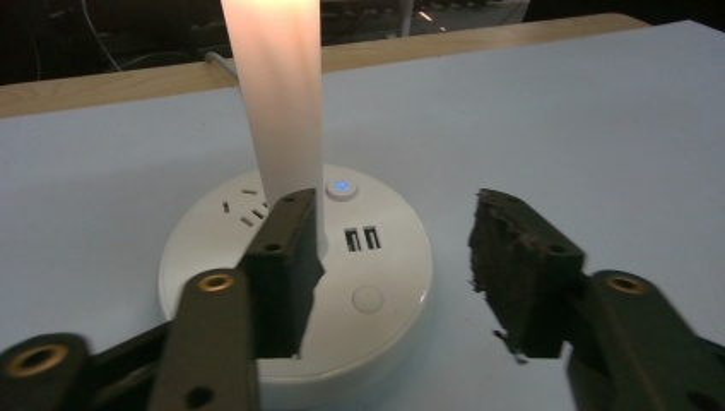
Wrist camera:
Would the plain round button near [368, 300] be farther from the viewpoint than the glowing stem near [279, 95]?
yes
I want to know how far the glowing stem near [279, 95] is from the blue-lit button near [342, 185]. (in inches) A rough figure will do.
4 inches
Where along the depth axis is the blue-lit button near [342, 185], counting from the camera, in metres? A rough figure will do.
0.19 metres
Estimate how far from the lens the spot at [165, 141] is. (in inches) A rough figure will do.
10 inches
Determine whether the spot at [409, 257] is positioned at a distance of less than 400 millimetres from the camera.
yes
